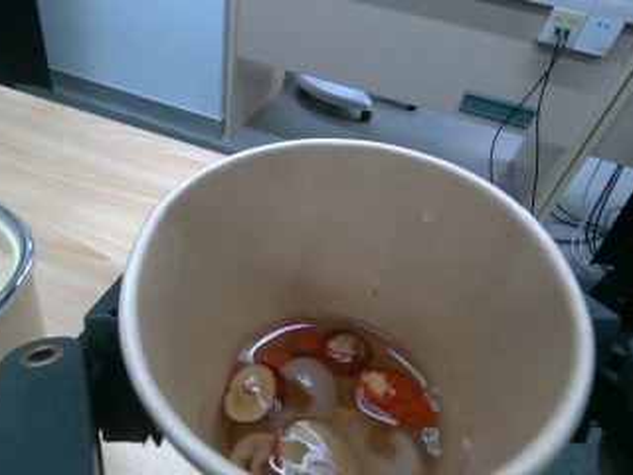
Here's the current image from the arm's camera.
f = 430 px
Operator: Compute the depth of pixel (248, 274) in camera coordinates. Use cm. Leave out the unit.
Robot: 10.9
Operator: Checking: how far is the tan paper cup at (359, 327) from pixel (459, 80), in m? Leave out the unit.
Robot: 1.320
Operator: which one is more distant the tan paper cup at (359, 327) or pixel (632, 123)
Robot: pixel (632, 123)
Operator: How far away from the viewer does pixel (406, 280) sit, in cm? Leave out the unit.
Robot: 11.4
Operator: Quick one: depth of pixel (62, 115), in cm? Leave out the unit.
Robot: 46.5
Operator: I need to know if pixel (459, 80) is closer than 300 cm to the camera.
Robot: yes
